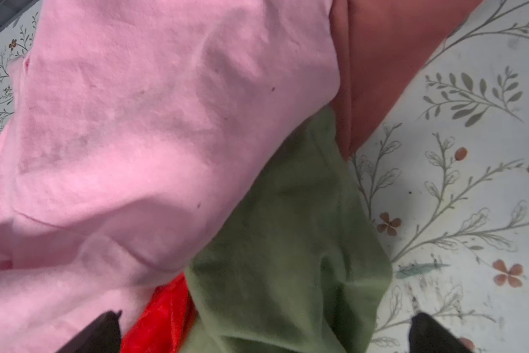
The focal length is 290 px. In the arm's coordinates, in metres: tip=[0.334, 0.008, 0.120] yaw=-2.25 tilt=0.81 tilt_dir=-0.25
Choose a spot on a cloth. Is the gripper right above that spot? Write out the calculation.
Cloth: pixel (287, 281)
Going straight down, the gripper lands at: (295, 306)
Offset right in the picture ≈ -0.003 m
Offset up in the picture ≈ 0.010 m
Picture right, in the arm's axes = (cos(yaw), sin(yaw)) = (cos(-2.25), sin(-2.25)) = (-0.628, -0.778)
Picture up, in the arm's axes = (-sin(yaw), cos(yaw)) = (0.778, -0.628)
Move = offset right × picture right + offset up × picture up = -0.003 × (-0.628, -0.778) + 0.010 × (0.778, -0.628) = (0.010, -0.004) m
Target = tip + move = (0.334, 0.008) + (0.010, -0.004) = (0.344, 0.004) m
Length of the move = √(0.010² + (-0.004)²) = 0.011 m
Lined up (within 0.02 m)? 0.011 < 0.02, so yes
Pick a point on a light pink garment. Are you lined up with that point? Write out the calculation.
Light pink garment: pixel (178, 65)
Going straight down, the gripper lands at: (295, 306)
Offset right in the picture ≈ -0.043 m
Offset up in the picture ≈ 0.101 m
Picture right, in the arm's axes = (cos(yaw), sin(yaw)) = (cos(-2.25), sin(-2.25)) = (-0.628, -0.778)
Picture up, in the arm's axes = (-sin(yaw), cos(yaw)) = (0.778, -0.628)
Move = offset right × picture right + offset up × picture up = -0.043 × (-0.628, -0.778) + 0.101 × (0.778, -0.628) = (0.106, -0.030) m
Target = tip + move = (0.334, 0.008) + (0.106, -0.030) = (0.440, -0.022) m
Length of the move = √(0.106² + (-0.030)²) = 0.110 m
Lined up (within 0.02 m)? 0.110 ≥ 0.02, so no
